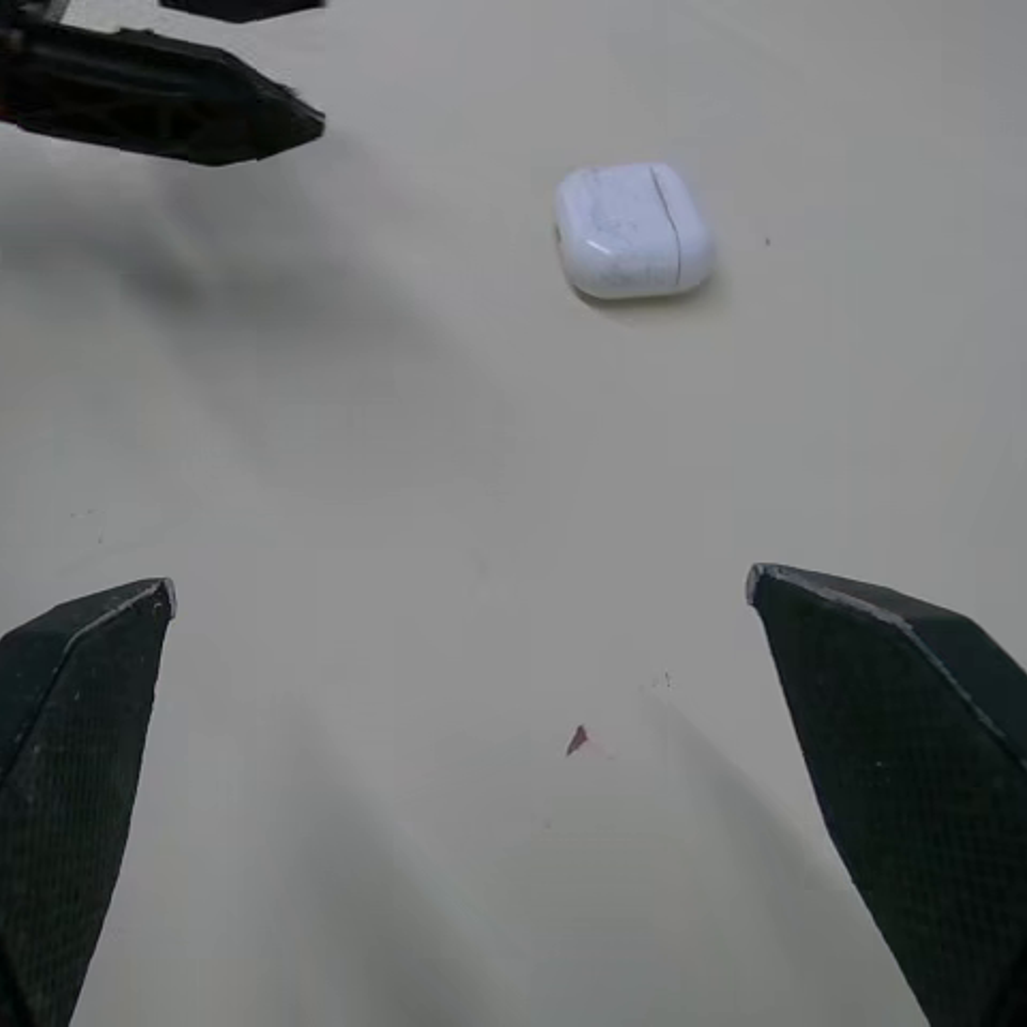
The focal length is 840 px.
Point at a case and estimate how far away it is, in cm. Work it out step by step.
Location: (634, 230)
Endpoints: (559, 239), (706, 224)
Size in the image = √((706 − 559)² + (239 − 224)²) = 148 px
Real size ≈ 4.6 cm
Depth = focal length × real size / size in the image = 840 × 4.6 / 148 = 26.1 cm
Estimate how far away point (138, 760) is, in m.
0.088
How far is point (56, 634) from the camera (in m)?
0.077
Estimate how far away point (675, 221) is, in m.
0.262
